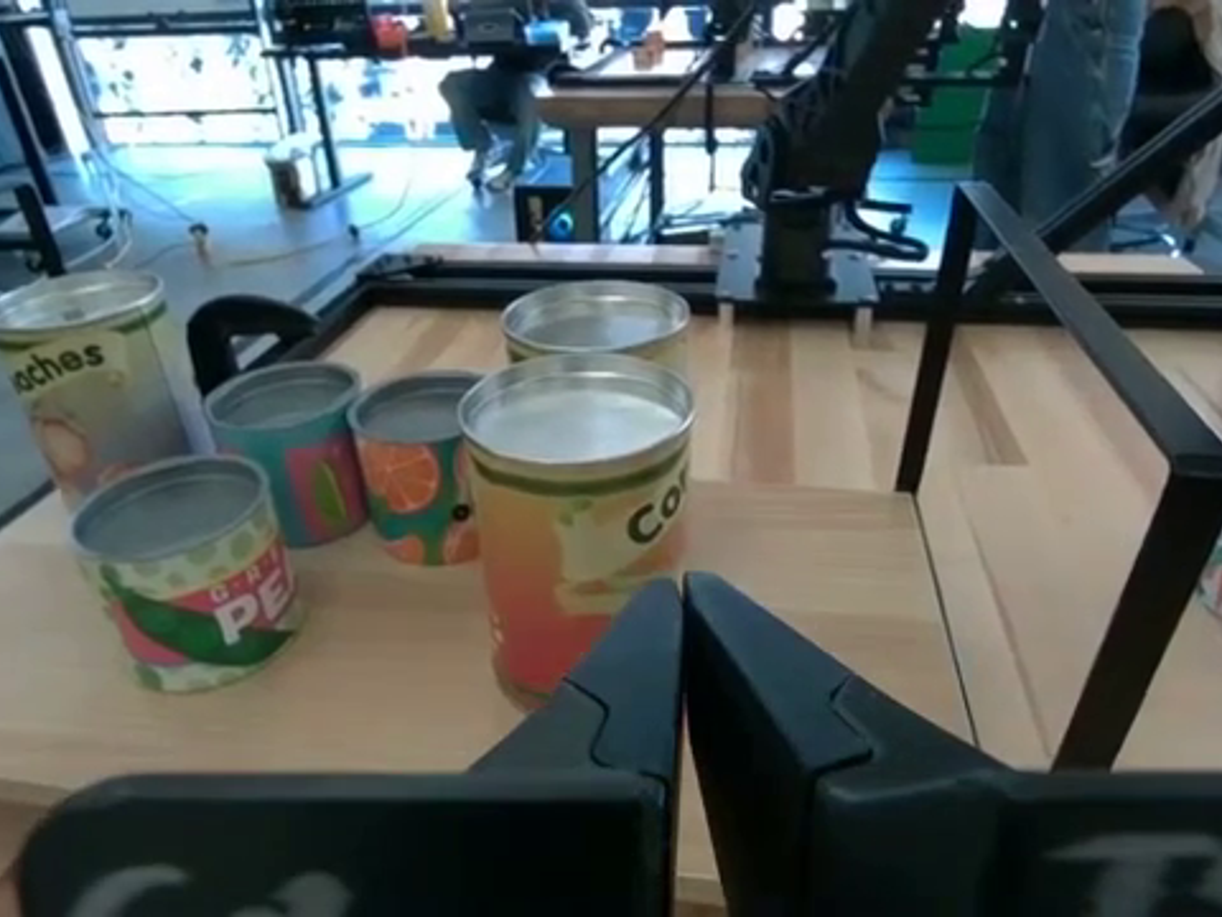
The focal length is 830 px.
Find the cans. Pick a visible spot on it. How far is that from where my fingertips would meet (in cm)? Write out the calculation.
Where the fingertips would meet: pixel (675, 611), depth ≈ 11.0 cm
Cans: pixel (571, 520), depth ≈ 21.8 cm
Forward = object depth − fingertip depth = 21.8 − 11.0 = 10.8 cm
Right of the fingertips ≈ -1.7 cm
Down from the fingertips ≈ -0.5 cm
Total distance = √(forward² + right² + down²) = √(10.8² + (-1.7)² + (-0.5)²) = 10.9 cm
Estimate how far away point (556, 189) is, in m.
2.508
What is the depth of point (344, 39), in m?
3.561
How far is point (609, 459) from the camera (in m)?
0.212
